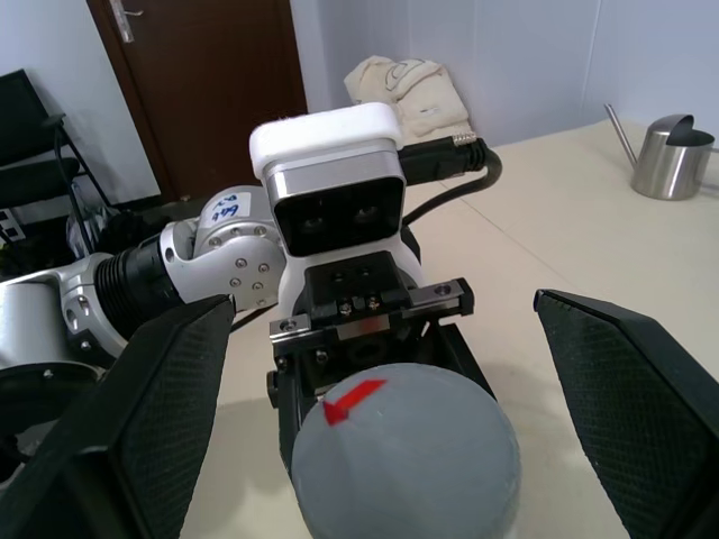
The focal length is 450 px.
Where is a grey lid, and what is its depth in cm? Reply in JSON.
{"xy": [404, 455], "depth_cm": 9.1}
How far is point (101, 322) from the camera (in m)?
0.23
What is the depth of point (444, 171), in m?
0.15
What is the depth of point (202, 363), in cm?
8.2
